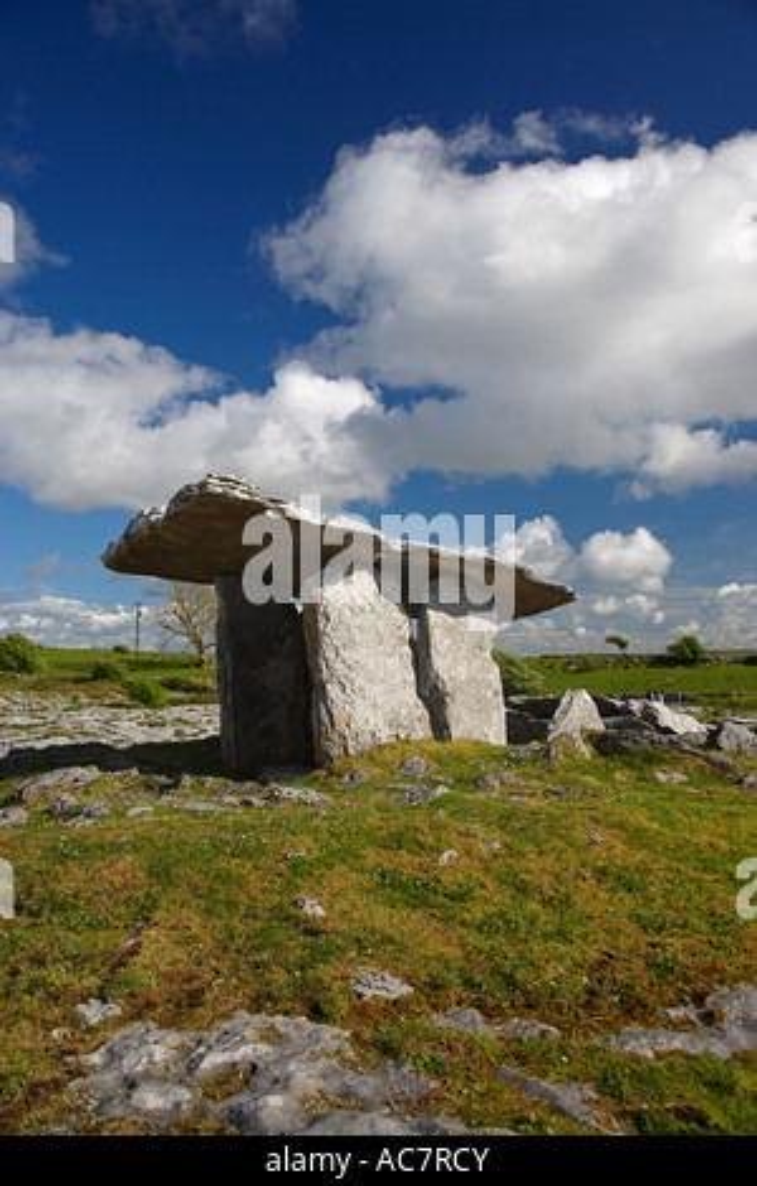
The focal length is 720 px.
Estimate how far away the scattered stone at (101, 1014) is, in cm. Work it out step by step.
Opposite edges: (81, 1022), (120, 1006)
Actual size ≈ 29.7 cm
Apparent size = sqrt((120 - 81)^2 + (1022 - 1006)^2) = 42 px
Distance = focal length * actual size / apparent size = 720 * 29.7 / 42 = 509.1 cm
